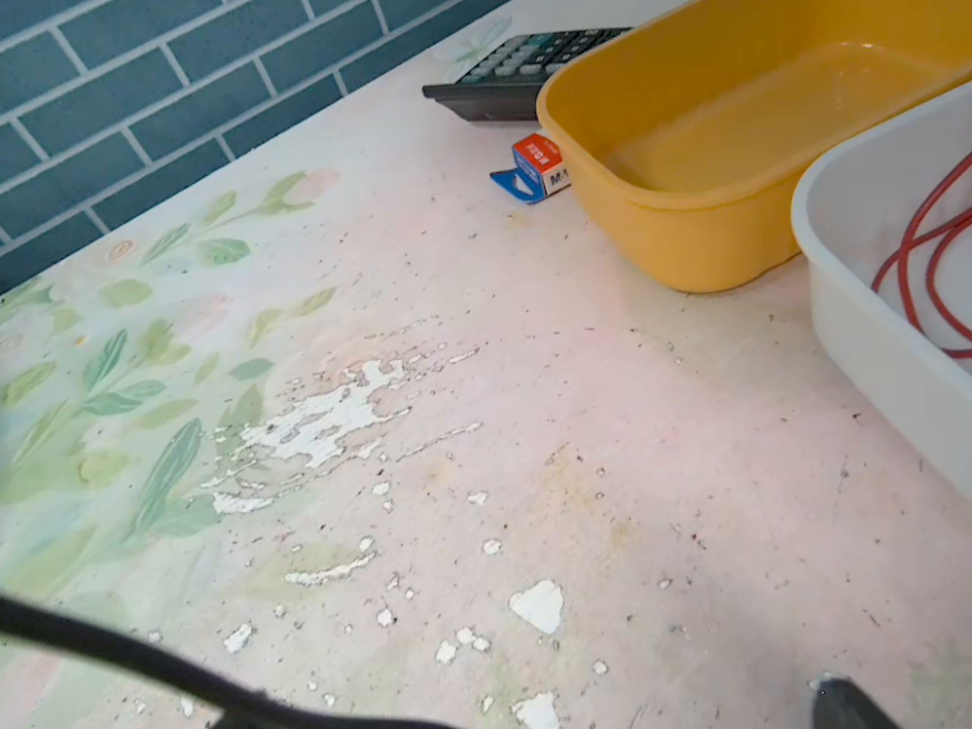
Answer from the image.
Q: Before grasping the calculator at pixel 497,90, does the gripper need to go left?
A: Yes.
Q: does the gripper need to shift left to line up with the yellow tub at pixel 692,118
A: No.
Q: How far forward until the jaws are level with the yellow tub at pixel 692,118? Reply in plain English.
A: Looks like 37.3 cm.
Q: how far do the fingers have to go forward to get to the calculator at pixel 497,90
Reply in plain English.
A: Estimated 40.3 cm.
